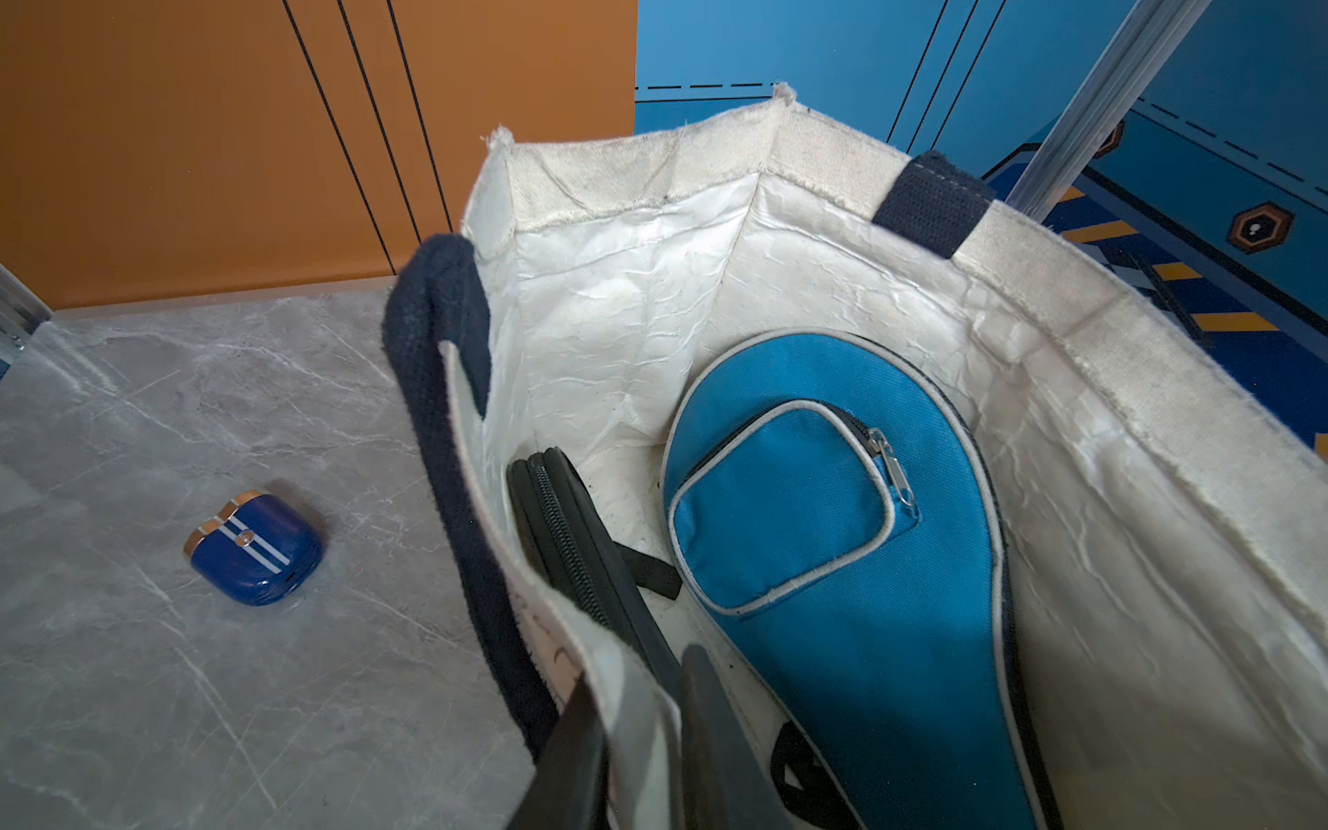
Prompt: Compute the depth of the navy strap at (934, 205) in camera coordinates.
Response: 20.2 centimetres.

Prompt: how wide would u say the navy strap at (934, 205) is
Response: 3.7 centimetres.

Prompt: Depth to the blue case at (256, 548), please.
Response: 29.4 centimetres.

